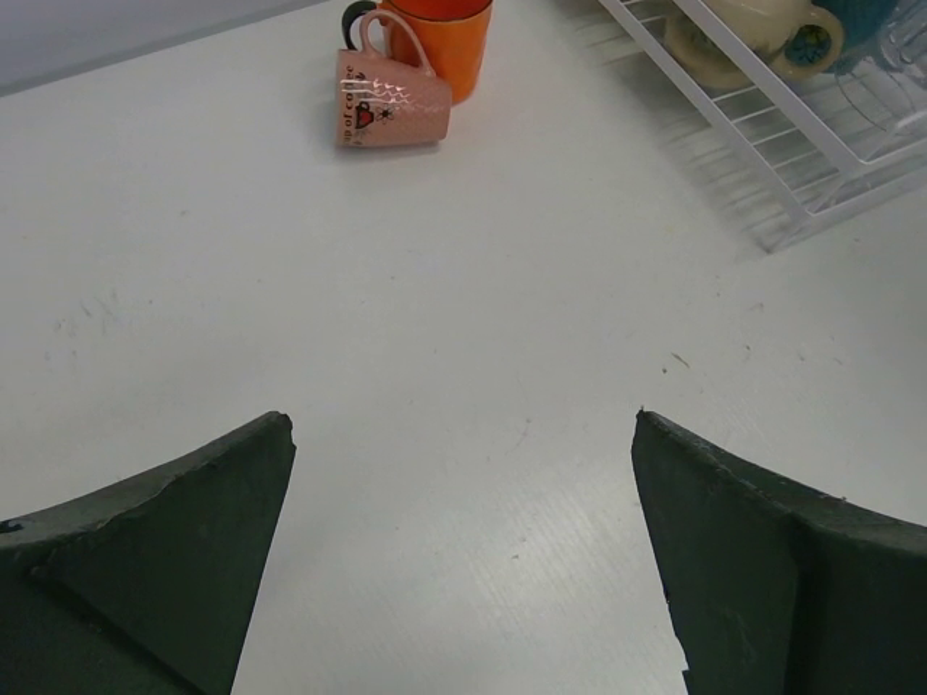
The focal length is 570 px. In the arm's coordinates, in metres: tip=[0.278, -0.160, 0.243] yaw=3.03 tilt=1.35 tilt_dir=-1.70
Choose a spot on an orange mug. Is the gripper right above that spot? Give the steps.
Orange mug: at (452, 28)
Where the gripper would land: (429, 546)
Gap right in the picture ≈ -0.001 m
Gap up in the picture ≈ 0.361 m
Picture right, in the arm's axes = (cos(yaw), sin(yaw)) = (cos(3.03), sin(3.03)) = (-0.994, 0.111)
Picture up, in the arm's axes = (-sin(yaw), cos(yaw)) = (-0.111, -0.994)
Move = gap right × picture right + gap up × picture up = -0.001 × (-0.994, 0.111) + 0.361 × (-0.111, -0.994) = (-0.039, -0.359) m
New position = tip + move = (0.278, -0.160) + (-0.039, -0.359) = (0.239, -0.519) m
Distance to move = √((-0.039)² + (-0.359)²) = 0.361 m
Lined up (within 0.02 m)? 0.361 ≥ 0.02, so no
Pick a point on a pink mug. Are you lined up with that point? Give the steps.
Pink mug: at (394, 102)
Where the gripper would land: (429, 546)
Gap right in the picture ≈ -0.042 m
Gap up in the picture ≈ 0.308 m
Picture right, in the arm's axes = (cos(yaw), sin(yaw)) = (cos(3.03), sin(3.03)) = (-0.994, 0.111)
Picture up, in the arm's axes = (-sin(yaw), cos(yaw)) = (-0.111, -0.994)
Move = gap right × picture right + gap up × picture up = -0.042 × (-0.994, 0.111) + 0.308 × (-0.111, -0.994) = (0.008, -0.311) m
New position = tip + move = (0.278, -0.160) + (0.008, -0.311) = (0.286, -0.471) m
Distance to move = √(0.008² + (-0.311)²) = 0.311 m
Lined up (within 0.02 m)? 0.311 ≥ 0.02, so no
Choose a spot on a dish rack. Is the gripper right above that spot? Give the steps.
Dish rack: at (835, 141)
Where the gripper would land: (429, 546)
Gap right in the picture ≈ 0.258 m
Gap up in the picture ≈ 0.250 m
Picture right, in the arm's axes = (cos(yaw), sin(yaw)) = (cos(3.03), sin(3.03)) = (-0.994, 0.111)
Picture up, in the arm's axes = (-sin(yaw), cos(yaw)) = (-0.111, -0.994)
Move = gap right × picture right + gap up × picture up = 0.258 × (-0.994, 0.111) + 0.250 × (-0.111, -0.994) = (-0.284, -0.220) m
New position = tip + move = (0.278, -0.160) + (-0.284, -0.220) = (-0.006, -0.380) m
Distance to move = √((-0.284)² + (-0.220)²) = 0.359 m
Lined up (within 0.02 m)? 0.359 ≥ 0.02, so no
